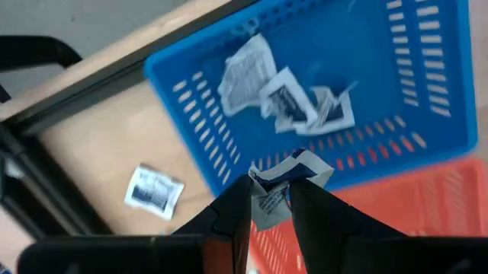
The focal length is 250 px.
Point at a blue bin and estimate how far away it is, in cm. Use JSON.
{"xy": [328, 68], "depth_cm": 16.9}
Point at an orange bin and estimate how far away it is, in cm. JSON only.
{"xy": [427, 205], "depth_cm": 20.0}
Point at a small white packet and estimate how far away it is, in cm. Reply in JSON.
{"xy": [284, 176], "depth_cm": 10.4}
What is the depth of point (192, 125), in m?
0.153
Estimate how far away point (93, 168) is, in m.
0.234
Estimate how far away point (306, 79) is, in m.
0.174
